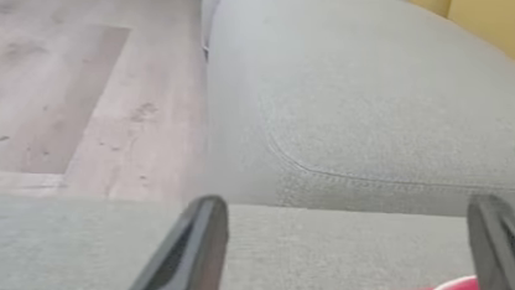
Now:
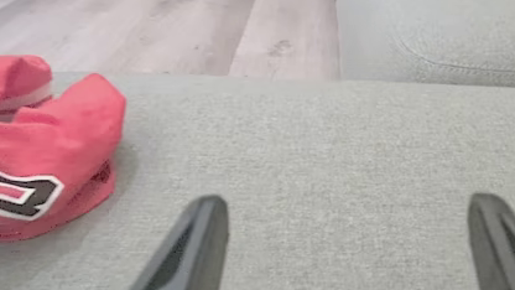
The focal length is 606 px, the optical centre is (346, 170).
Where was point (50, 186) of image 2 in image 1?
out of view
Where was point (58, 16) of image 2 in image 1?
out of view
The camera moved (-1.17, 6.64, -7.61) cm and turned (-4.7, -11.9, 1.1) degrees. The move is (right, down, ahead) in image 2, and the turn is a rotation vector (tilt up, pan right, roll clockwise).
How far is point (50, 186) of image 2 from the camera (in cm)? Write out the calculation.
Same point in image 1: out of view, so can't triangulate
Estimated depth ≈ 25.6 cm
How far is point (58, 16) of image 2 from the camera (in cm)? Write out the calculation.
Same point in image 1: out of view, so can't triangulate
Estimated depth ≈ 177.1 cm
